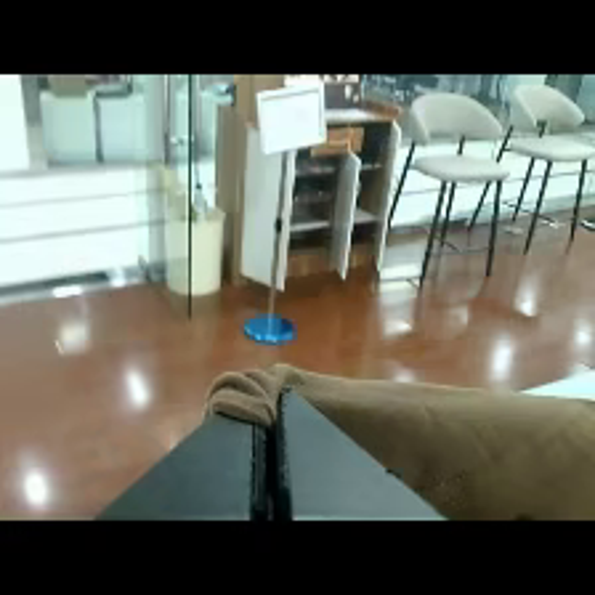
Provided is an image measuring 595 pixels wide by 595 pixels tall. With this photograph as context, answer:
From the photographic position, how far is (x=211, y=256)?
267.2cm

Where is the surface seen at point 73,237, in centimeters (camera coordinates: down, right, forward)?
(-31.4, -91.5, 286.0)

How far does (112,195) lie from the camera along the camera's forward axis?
9.401 feet

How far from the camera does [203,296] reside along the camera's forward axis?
2735 millimetres

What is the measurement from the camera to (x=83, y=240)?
113.56 inches

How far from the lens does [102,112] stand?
272.2 centimetres

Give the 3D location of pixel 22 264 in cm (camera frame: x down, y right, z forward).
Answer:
(-19.1, -111.8, 280.2)

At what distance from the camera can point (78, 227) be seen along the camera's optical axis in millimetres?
2851

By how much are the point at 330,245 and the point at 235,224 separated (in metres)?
0.490

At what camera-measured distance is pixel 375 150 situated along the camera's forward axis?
2.916m

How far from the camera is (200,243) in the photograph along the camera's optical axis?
2622 mm

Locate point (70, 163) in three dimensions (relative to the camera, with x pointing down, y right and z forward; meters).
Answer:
(-0.624, -0.894, 2.756)

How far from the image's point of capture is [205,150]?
2.745 meters

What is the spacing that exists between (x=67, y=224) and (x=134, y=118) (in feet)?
1.811
